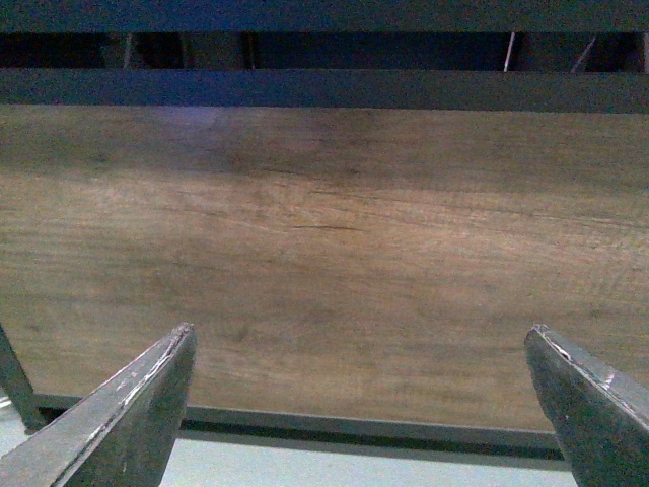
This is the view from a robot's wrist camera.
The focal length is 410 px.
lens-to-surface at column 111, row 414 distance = 0.069 m
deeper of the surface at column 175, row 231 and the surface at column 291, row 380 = the surface at column 291, row 380
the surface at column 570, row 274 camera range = 0.403 m
